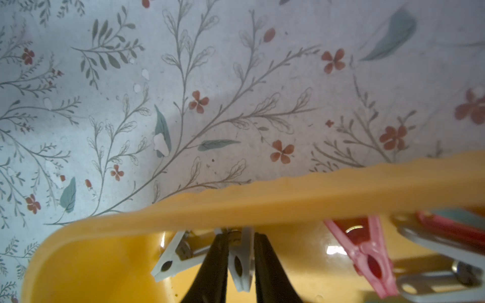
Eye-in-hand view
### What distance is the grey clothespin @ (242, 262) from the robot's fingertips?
Approx. 0.4 in

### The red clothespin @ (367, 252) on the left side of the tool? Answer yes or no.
No

